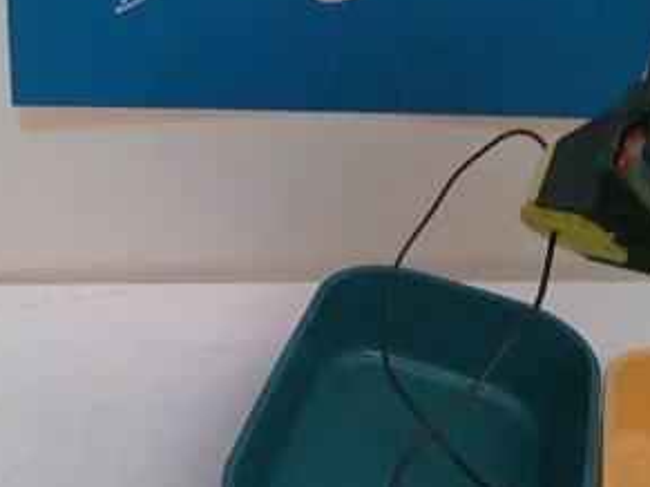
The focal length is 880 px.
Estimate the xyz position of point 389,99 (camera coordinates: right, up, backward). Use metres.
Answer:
(0.040, 0.092, -0.585)

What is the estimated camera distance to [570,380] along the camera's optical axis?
1.690 ft

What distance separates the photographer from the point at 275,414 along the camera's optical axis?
453mm

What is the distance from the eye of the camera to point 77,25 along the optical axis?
1.652 feet

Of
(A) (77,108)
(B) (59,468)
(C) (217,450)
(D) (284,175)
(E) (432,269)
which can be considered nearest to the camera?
(B) (59,468)

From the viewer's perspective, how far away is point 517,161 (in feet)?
2.10

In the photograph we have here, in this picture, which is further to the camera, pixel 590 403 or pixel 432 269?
pixel 432 269

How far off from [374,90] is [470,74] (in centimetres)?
6.4

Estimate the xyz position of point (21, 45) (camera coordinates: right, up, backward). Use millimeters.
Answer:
(-175, 114, -501)

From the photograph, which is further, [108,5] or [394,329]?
[394,329]

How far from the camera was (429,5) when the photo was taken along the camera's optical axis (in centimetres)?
55.6

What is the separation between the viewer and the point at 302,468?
1.576ft

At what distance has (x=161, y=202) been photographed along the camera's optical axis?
0.58m

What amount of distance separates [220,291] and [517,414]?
0.700ft

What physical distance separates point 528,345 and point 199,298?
217 mm

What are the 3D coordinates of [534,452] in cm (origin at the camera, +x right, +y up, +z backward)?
(12.2, -12.3, -52.1)

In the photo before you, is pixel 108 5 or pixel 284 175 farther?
pixel 284 175

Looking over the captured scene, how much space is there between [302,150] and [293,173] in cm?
1.7

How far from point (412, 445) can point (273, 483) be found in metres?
0.09

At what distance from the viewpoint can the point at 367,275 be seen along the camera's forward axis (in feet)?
1.77

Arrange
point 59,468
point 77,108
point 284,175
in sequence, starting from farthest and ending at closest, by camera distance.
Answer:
point 284,175 > point 77,108 > point 59,468

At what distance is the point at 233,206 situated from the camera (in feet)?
1.96

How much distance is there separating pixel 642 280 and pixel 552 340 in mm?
217
